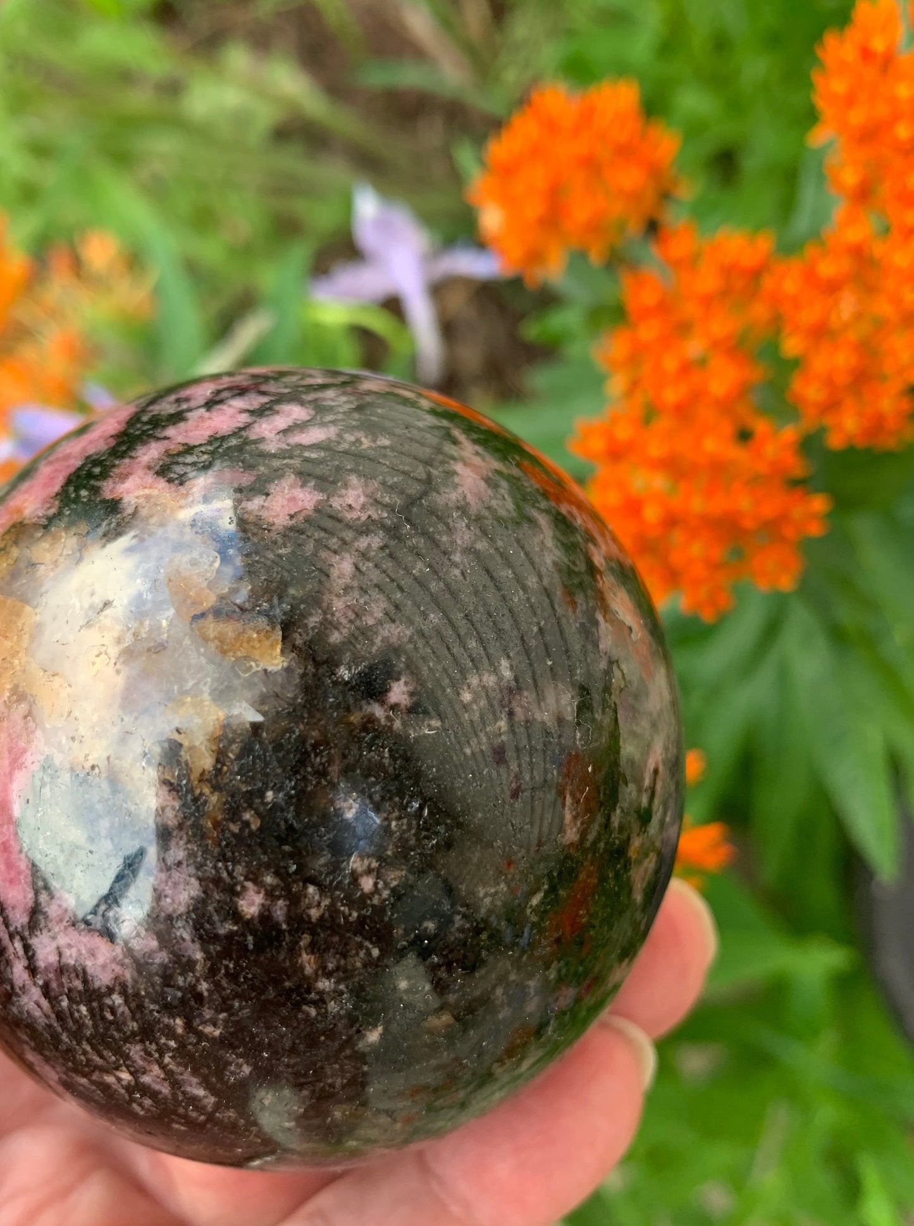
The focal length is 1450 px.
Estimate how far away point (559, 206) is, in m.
0.208
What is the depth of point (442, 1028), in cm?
14.6
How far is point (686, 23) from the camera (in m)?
0.250
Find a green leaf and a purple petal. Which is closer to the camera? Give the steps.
Green leaf: at (844, 747), depth ≈ 22.0 cm
Purple petal: at (354, 283), depth ≈ 29.8 cm
Depths: 22.0 < 29.8
Answer: green leaf
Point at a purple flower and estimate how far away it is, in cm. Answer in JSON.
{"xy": [402, 272], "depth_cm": 29.8}
